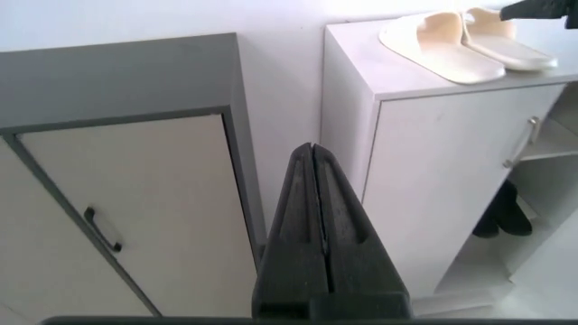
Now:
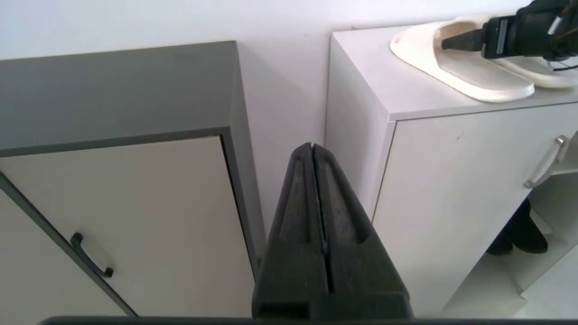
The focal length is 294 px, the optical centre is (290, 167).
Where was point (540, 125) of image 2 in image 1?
[513, 107]
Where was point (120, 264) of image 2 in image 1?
[129, 240]
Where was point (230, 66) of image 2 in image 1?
[231, 55]
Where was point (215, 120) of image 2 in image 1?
[216, 99]
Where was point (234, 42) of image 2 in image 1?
[234, 34]
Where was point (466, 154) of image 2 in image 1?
[447, 134]
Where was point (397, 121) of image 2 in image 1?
[382, 101]
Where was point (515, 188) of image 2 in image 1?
[494, 168]
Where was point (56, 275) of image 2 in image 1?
[69, 250]
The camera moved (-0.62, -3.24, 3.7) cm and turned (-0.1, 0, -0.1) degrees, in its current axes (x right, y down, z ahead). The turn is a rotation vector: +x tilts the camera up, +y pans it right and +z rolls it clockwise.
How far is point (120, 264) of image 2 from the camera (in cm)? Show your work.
Same point in image 1: (129, 240)
Lens distortion: small
With the camera's turn undone = (129, 240) rotated by (0.1, 0, 0.1) degrees = (129, 239)
Disparity in y = 239 - 264 = -25 px
Pixels from centre = 239 - 167 = 72 px
Depth = (focal length * move down - pixels from centre * move ahead) / disparity = (294 * (-3.24) - 72 * 3.7) / (-25) = (-952.56 - 266.4) / (-25) = -1218.96 / (-25) = 48.8 cm
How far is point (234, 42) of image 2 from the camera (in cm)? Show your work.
Same point in image 1: (234, 34)
Lens distortion: small
With the camera's turn undone = (234, 34) rotated by (0.1, 0, 0.1) degrees = (234, 33)
Disparity in y = 33 - 42 = -9 px, too small to triangulate
Depth by eye: about 53.8 cm
